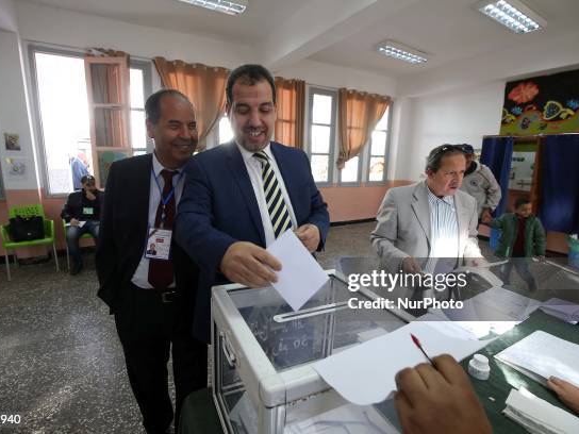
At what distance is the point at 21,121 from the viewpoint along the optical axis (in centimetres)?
354

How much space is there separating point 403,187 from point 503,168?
14.5 ft

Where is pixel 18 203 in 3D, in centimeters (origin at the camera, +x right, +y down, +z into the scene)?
(-353, -17, 369)

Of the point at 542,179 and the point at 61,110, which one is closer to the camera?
the point at 61,110

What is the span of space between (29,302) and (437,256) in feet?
11.7

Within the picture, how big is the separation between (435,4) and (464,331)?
408 centimetres

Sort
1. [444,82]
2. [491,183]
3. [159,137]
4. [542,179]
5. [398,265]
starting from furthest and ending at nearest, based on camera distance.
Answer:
[444,82]
[542,179]
[491,183]
[398,265]
[159,137]

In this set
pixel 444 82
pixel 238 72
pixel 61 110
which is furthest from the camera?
pixel 444 82

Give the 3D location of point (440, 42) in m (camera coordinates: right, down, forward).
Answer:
(2.27, -2.65, 4.58)

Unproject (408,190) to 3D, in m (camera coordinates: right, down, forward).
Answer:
(0.68, -0.15, 1.73)

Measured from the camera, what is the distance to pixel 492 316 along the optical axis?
3.64 ft

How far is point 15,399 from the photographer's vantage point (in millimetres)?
1634

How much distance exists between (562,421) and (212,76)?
502cm

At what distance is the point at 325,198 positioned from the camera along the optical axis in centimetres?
616

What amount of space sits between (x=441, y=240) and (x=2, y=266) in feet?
16.5

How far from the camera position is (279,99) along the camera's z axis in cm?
526

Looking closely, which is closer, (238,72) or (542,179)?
(238,72)

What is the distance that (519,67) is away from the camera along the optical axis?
474 centimetres

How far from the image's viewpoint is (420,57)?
5226mm

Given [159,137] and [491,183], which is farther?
[491,183]

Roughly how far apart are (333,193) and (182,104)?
537 centimetres

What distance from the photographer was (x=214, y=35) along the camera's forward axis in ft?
14.6

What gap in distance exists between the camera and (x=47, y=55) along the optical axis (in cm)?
372
